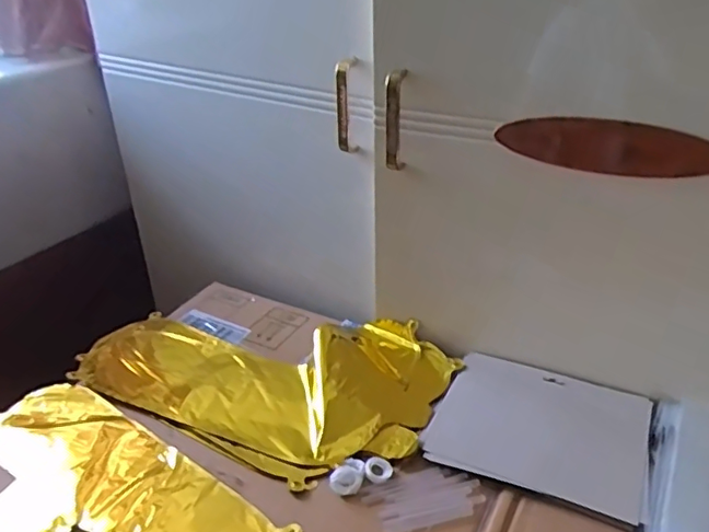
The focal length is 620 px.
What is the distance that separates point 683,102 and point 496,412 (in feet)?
3.28

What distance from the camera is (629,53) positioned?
1259 millimetres

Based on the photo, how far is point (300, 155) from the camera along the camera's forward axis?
1280mm

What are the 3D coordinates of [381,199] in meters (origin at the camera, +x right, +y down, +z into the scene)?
(0.030, -0.075, 0.699)

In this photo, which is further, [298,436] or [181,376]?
[181,376]

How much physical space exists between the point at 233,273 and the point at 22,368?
47.8 cm

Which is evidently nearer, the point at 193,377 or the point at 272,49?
the point at 193,377

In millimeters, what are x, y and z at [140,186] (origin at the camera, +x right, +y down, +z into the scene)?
(-388, -144, 1121)

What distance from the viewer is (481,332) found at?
0.74 meters

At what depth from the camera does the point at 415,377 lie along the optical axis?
705 millimetres

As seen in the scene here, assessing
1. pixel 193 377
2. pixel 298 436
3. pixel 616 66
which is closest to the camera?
pixel 298 436

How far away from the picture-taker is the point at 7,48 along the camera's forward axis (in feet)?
4.00

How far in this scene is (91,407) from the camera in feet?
2.20

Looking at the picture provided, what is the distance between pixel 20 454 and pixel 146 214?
0.61 metres

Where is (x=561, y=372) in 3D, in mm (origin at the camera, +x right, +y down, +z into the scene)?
(236, 121, 703)

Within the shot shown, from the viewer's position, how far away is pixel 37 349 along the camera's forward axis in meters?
1.27

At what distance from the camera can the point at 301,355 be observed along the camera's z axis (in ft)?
2.48

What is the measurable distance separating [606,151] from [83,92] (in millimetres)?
854

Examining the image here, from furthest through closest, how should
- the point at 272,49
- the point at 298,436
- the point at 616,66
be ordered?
the point at 272,49
the point at 616,66
the point at 298,436

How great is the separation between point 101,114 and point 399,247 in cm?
68.2

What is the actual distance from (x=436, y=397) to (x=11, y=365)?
3.183 ft

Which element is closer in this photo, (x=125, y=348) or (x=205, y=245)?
(x=125, y=348)

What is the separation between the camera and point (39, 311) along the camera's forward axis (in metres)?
1.20
